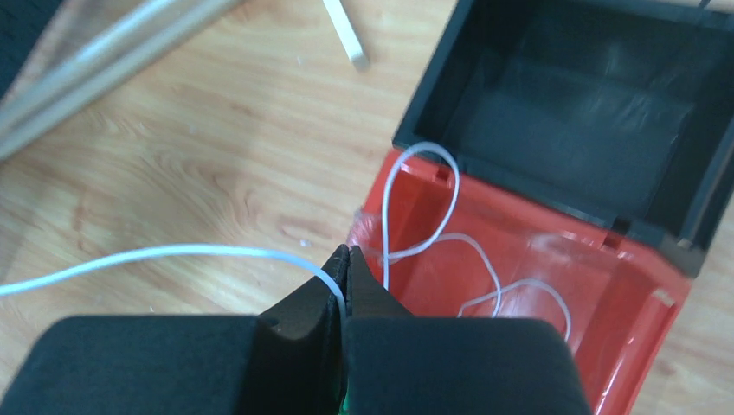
[INFO] measured depth of pixel (37, 253): 40.3 cm
[INFO] measured depth of pixel (339, 129): 31.6 cm
[INFO] measured depth of the red bin seen at (606, 285): 24.1 cm
[INFO] measured depth of pixel (408, 177): 21.9 cm
